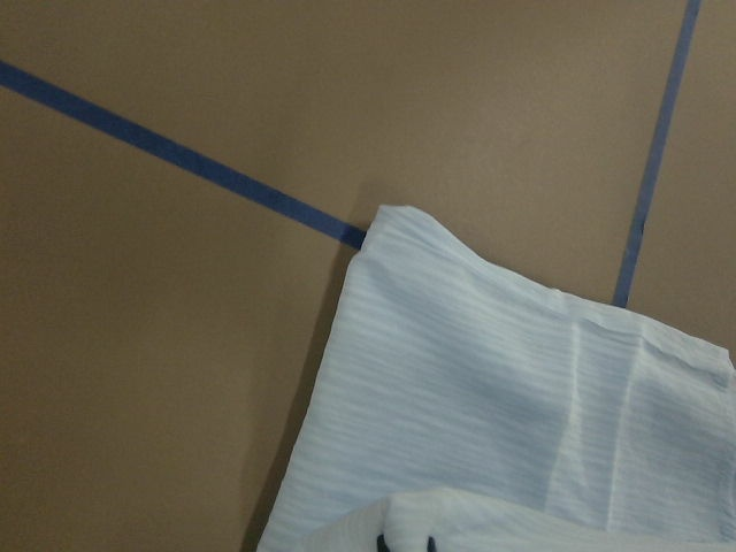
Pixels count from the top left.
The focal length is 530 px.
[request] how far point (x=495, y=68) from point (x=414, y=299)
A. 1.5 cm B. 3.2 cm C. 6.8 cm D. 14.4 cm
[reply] D
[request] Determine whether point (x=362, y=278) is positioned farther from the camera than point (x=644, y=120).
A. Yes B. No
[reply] B
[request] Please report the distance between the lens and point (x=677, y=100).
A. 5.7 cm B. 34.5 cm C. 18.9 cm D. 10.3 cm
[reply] B
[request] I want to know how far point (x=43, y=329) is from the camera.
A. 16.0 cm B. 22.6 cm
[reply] B
